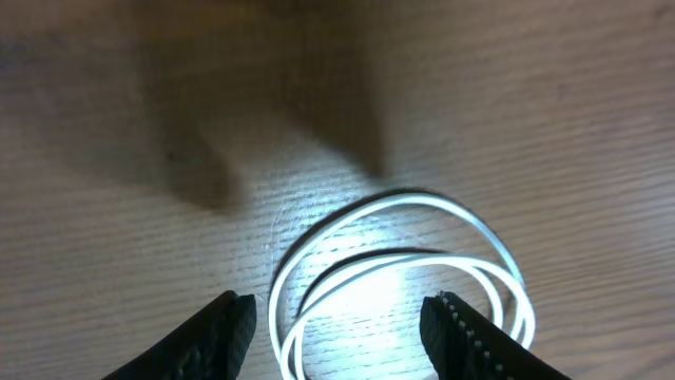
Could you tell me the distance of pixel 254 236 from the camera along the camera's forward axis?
120 millimetres

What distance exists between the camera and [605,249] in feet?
0.477

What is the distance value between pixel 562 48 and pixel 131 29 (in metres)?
0.131

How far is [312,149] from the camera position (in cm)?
11.2

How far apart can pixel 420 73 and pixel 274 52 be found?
45 millimetres

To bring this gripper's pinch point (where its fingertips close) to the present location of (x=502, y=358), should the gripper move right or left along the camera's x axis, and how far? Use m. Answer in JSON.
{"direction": "right", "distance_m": 0.030}

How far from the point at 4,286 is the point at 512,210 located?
18.1 cm

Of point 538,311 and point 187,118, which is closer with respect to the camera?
point 187,118

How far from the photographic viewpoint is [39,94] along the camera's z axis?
9.5 centimetres

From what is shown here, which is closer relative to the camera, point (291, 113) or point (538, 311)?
point (291, 113)

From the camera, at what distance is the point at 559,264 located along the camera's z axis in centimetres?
14.5

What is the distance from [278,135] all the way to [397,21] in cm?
4.9

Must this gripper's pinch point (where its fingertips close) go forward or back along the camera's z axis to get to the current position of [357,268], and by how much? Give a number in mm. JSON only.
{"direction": "forward", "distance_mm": 35}

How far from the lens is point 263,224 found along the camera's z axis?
118 millimetres

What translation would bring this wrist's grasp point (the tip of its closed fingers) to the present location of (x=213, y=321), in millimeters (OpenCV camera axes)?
(-26, -6, -23)

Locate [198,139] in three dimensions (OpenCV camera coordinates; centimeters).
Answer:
(-4.4, -1.6, 10.5)

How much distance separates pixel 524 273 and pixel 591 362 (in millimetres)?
77

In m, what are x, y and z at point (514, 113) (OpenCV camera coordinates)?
(0.060, -0.026, 0.117)

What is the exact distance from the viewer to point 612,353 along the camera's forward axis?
0.171 m

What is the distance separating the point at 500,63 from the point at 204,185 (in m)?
0.104

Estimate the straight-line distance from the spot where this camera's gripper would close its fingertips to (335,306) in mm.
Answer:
42

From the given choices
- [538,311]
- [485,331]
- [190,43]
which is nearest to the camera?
[485,331]

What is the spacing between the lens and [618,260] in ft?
0.488

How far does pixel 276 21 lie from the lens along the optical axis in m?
0.097

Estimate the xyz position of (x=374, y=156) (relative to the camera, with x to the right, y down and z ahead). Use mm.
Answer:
(12, -11, 115)

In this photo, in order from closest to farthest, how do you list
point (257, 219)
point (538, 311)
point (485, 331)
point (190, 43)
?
point (485, 331), point (190, 43), point (257, 219), point (538, 311)

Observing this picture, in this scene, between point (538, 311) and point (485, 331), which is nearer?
point (485, 331)
